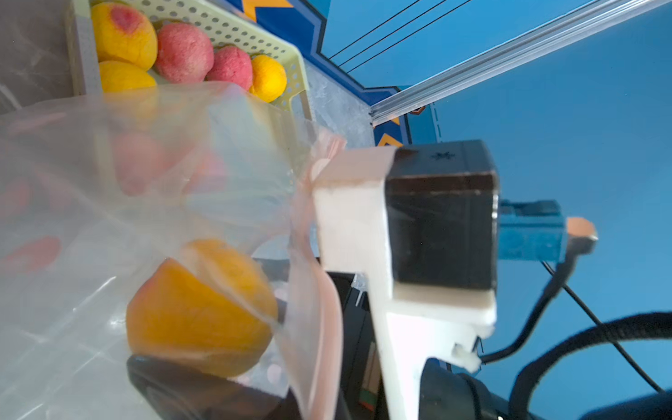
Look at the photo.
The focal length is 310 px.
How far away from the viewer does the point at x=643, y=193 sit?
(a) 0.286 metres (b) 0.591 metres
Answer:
(b)
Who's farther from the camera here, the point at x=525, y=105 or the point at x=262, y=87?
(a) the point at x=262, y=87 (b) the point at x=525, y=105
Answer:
(b)
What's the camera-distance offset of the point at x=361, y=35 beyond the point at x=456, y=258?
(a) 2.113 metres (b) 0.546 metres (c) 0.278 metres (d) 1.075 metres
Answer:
(b)
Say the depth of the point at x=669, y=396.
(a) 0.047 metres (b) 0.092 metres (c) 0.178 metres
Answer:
(b)
